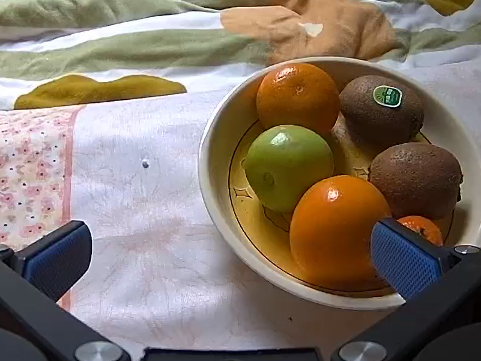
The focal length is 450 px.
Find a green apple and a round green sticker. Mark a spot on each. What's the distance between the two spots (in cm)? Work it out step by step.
Green apple: at (286, 160), depth ~ 26.2 cm
Round green sticker: at (386, 94), depth ~ 30.7 cm
Offset across the image ~ 8.9 cm
Depth offset = 30.7 - 26.2 = 4.5 cm
Straight-line distance = sqrt(offset across the image**2 + depth offset**2) = sqrt(8.9**2 + 4.5**2) = 10.0 cm
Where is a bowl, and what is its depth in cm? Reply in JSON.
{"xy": [223, 187], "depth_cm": 28.8}
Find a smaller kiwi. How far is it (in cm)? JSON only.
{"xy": [419, 176], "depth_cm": 26.1}
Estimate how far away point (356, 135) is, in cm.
33.2
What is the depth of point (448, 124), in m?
0.311
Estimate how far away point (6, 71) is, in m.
0.668
